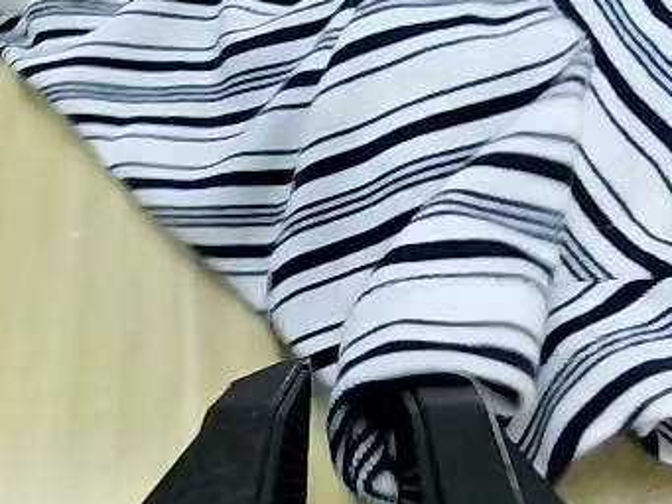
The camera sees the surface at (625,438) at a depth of 9cm.
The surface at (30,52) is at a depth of 22cm.
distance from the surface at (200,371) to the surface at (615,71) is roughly 11cm
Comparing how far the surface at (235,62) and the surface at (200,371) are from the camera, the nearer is the surface at (200,371).
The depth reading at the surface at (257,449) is 7cm.
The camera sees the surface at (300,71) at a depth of 15cm.
